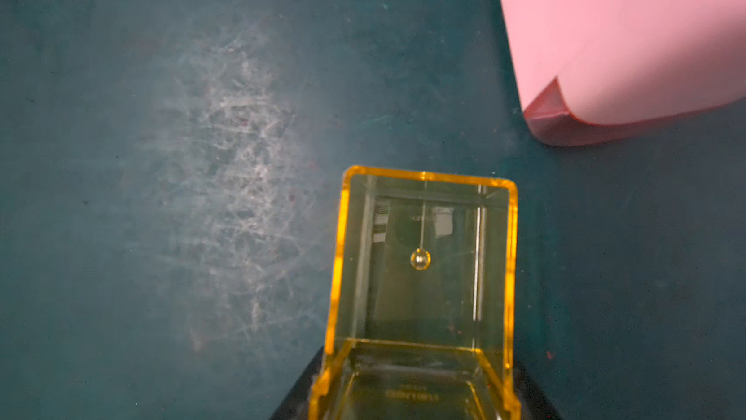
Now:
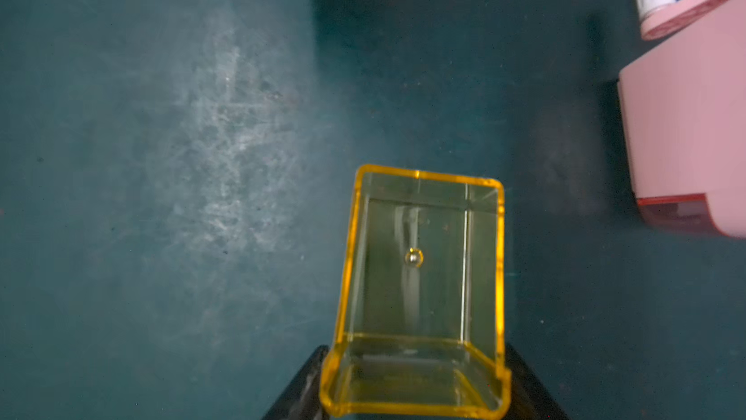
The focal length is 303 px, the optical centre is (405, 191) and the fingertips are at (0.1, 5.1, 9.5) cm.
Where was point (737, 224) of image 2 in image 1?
[584, 101]
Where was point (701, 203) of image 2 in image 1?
[558, 92]
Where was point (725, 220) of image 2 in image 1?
[575, 100]
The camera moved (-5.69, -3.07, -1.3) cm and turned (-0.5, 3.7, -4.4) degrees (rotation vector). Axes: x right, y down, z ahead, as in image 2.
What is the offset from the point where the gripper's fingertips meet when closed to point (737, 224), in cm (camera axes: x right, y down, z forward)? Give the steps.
Same point in image 1: (584, 101)
Lens distortion: small
Without the rotation = (584, 101) rotated by (0.5, -3.7, 4.4) degrees = (565, 114)
Parallax in x = 565 - 737 = -172 px
Pixels from centre = 565 - 405 = 160 px
Depth = (focal length · move right - pixels from centre · move ahead) / parallax = (303 · (-5.69) - 160 · (-1.3)) / (-172) = (-1724.07 - (-208)) / (-172) = -1516.07 / (-172) = 8.8 cm
Right of the camera = (x - centre x) · depth / focal length = (737 - 405) · 8.8 / 303 = 9.6 cm
Down from the camera = (y - centre y) · depth / focal length = (224 - 191) · 8.8 / 303 = 1.0 cm
Offset = (right, down, depth) - fingertips = (9.6, 1.0, 8.8) - (0.1, 5.1, 9.5) = (9.5, -4.1, -0.7) cm
Is that point where the fingertips would close? no
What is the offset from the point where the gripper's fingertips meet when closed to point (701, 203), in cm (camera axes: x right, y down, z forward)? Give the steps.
Same point in image 1: (558, 92)
Lens distortion: small
Without the rotation = (558, 92) rotated by (0.5, -3.7, 4.4) degrees = (542, 103)
Parallax in x = 542 - 701 = -159 px
Pixels from centre = 542 - 405 = 137 px
Depth = (focal length · move right - pixels from centre · move ahead) / parallax = (303 · (-5.69) - 137 · (-1.3)) / (-159) = (-1724.07 - (-178.1)) / (-159) = -1545.97 / (-159) = 9.7 cm
Right of the camera = (x - centre x) · depth / focal length = (701 - 405) · 9.7 / 303 = 9.5 cm
Down from the camera = (y - centre y) · depth / focal length = (203 - 191) · 9.7 / 303 = 0.4 cm
Offset = (right, down, depth) - fingertips = (9.5, 0.4, 9.7) - (0.1, 5.1, 9.5) = (9.4, -4.7, 0.2) cm
Is that point where the fingertips would close? no
